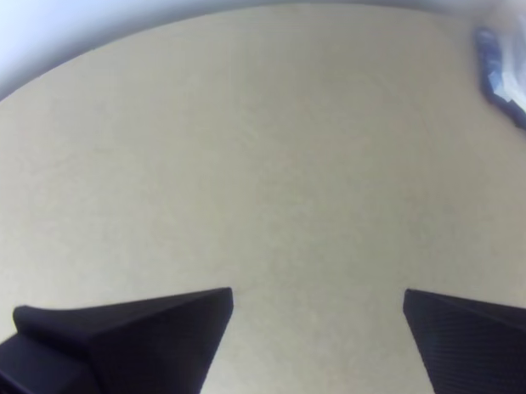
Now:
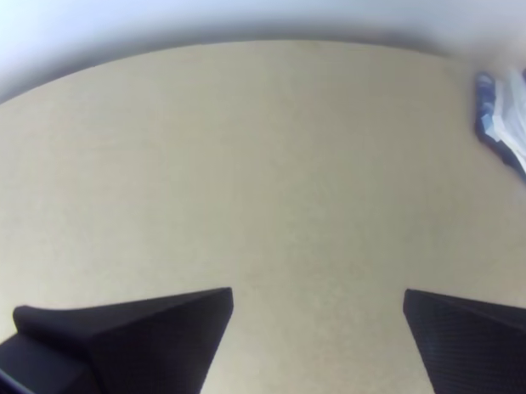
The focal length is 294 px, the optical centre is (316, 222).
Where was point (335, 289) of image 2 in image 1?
[334, 291]
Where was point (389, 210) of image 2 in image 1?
[393, 189]
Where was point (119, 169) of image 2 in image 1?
[77, 177]
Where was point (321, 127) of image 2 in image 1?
[306, 98]
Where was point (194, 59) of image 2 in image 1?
[154, 39]
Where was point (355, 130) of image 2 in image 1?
[347, 97]
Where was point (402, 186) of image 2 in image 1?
[406, 159]
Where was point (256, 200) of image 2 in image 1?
[232, 194]
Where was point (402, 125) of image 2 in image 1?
[401, 87]
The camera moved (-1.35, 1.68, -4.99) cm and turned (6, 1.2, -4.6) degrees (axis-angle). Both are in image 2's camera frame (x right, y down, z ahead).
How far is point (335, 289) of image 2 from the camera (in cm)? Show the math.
Match in image 1: (334, 291)
Lens distortion: small
With the camera's turn undone = (334, 291) rotated by (-6, -1.2, 4.6) degrees = (321, 325)
Disparity in y = 325 - 289 = 36 px
Pixels from centre = 325 - 222 = 103 px
Depth = (focal length * move down - pixels from centre * move ahead) / disparity = (294 * 1.68 - 103 * (-4.99)) / 36 = (493.92 - (-513.97)) / 36 = 1007.89 / 36 = 28.0 cm
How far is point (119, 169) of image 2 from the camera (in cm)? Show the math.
Match in image 1: (77, 177)
Lens distortion: too large to triangulate
Depth by eye ~ 24.1 cm
